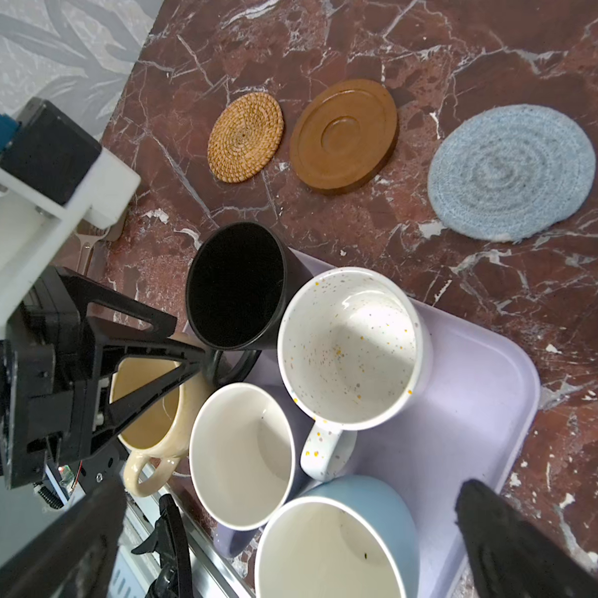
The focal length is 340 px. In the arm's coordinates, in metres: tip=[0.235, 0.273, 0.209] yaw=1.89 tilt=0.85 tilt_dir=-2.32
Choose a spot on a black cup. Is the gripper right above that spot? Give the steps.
Black cup: at (246, 272)
Where the gripper would land: (405, 429)
Error right in the image ≈ -0.107 m
Error up in the image ≈ 0.120 m
Image right, in the arm's axes = (cos(yaw), sin(yaw)) = (cos(1.89), sin(1.89)) = (-0.314, 0.949)
Image up, in the arm's axes = (-sin(yaw), cos(yaw)) = (-0.949, -0.314)
Move = error right * image right + error up * image up = -0.107 * (-0.314, 0.949) + 0.120 * (-0.949, -0.314) = (-0.080, -0.139) m
New position = tip + move = (0.235, 0.273) + (-0.080, -0.139) = (0.155, 0.134) m
Distance to move = sqrt((-0.080)^2 + (-0.139)^2) = 0.160 m
Lined up (within 0.02 m)? 0.160 >= 0.02, so no
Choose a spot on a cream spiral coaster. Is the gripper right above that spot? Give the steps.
Cream spiral coaster: at (246, 131)
Where the gripper would land: (405, 429)
Error right in the image ≈ -0.148 m
Error up in the image ≈ 0.307 m
Image right, in the arm's axes = (cos(yaw), sin(yaw)) = (cos(1.89), sin(1.89)) = (-0.314, 0.949)
Image up, in the arm's axes = (-sin(yaw), cos(yaw)) = (-0.949, -0.314)
Move = error right * image right + error up * image up = -0.148 * (-0.314, 0.949) + 0.307 * (-0.949, -0.314) = (-0.245, -0.237) m
New position = tip + move = (0.235, 0.273) + (-0.245, -0.237) = (-0.010, 0.036) m
Distance to move = sqrt((-0.245)^2 + (-0.237)^2) = 0.341 m
Lined up (within 0.02 m)? 0.341 >= 0.02, so no
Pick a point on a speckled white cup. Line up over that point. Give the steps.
Speckled white cup: at (353, 333)
Where the gripper would land: (405, 429)
Error right in the image ≈ -0.034 m
Error up in the image ≈ 0.072 m
Image right, in the arm's axes = (cos(yaw), sin(yaw)) = (cos(1.89), sin(1.89)) = (-0.314, 0.949)
Image up, in the arm's axes = (-sin(yaw), cos(yaw)) = (-0.949, -0.314)
Move = error right * image right + error up * image up = -0.034 * (-0.314, 0.949) + 0.072 * (-0.949, -0.314) = (-0.058, -0.055) m
New position = tip + move = (0.235, 0.273) + (-0.058, -0.055) = (0.177, 0.218) m
Distance to move = sqrt((-0.058)^2 + (-0.055)^2) = 0.080 m
Lined up before moving (within 0.02 m)? 0.080 >= 0.02, so no
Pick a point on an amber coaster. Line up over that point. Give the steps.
Amber coaster: at (346, 129)
Where the gripper would land: (405, 429)
Error right in the image ≈ -0.029 m
Error up in the image ≈ 0.262 m
Image right, in the arm's axes = (cos(yaw), sin(yaw)) = (cos(1.89), sin(1.89)) = (-0.314, 0.949)
Image up, in the arm's axes = (-sin(yaw), cos(yaw)) = (-0.949, -0.314)
Move = error right * image right + error up * image up = -0.029 * (-0.314, 0.949) + 0.262 * (-0.949, -0.314) = (-0.240, -0.110) m
New position = tip + move = (0.235, 0.273) + (-0.240, -0.110) = (-0.005, 0.163) m
Distance to move = sqrt((-0.240)^2 + (-0.110)^2) = 0.264 m
Lined up before moving (within 0.02 m)? 0.264 >= 0.02, so no
